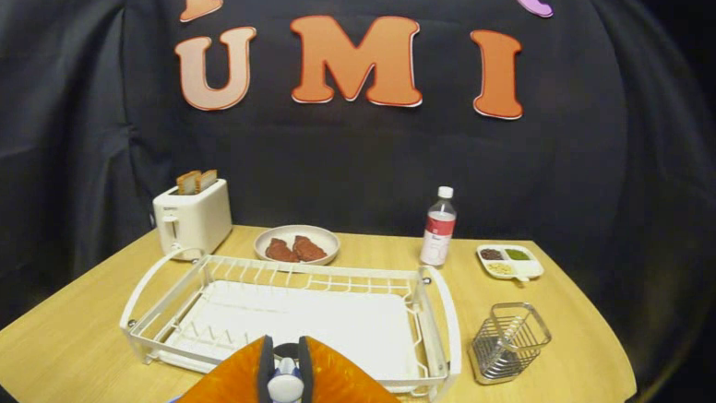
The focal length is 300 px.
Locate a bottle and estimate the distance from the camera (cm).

[438, 227], 60.1 cm

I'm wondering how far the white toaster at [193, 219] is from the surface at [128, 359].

around 34.1 cm

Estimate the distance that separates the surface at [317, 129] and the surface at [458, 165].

around 40.3 cm

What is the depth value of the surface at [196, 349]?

around 31.8 cm

